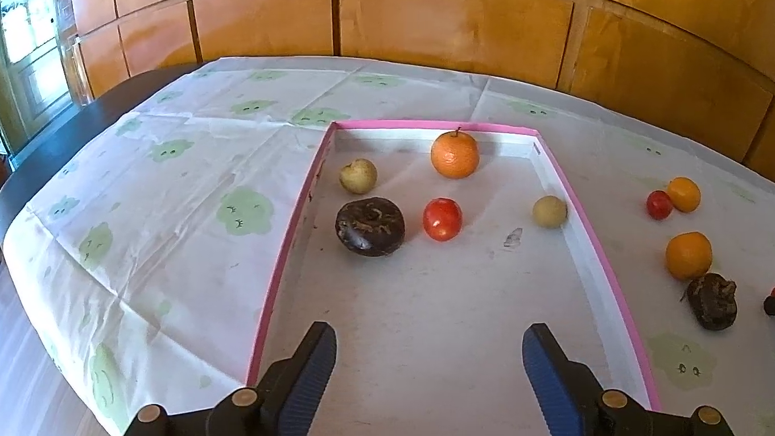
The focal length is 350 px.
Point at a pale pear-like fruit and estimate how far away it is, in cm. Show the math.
Location: (358, 174)
Edge pixels: (342, 187), (375, 167)
Size in pixels = √((375 − 342)² + (187 − 167)²) = 39 px
True size ≈ 2.8 cm
Depth = focal length × true size ÷ size in pixels = 350 × 2.8 ÷ 39 = 25.1 cm
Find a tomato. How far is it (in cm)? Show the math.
Location: (442, 218)
Edge pixels: (442, 197), (442, 242)
Size in pixels = 242 − 197 = 45 px
True size ≈ 2.9 cm
Depth = focal length × true size ÷ size in pixels = 350 × 2.9 ÷ 45 = 22.6 cm
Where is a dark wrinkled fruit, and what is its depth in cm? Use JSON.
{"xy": [370, 227], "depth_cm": 20.0}
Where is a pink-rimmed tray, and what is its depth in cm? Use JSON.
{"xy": [450, 331], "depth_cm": 18.6}
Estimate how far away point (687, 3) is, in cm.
31.2
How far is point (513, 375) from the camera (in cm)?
16.9
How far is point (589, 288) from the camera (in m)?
0.207
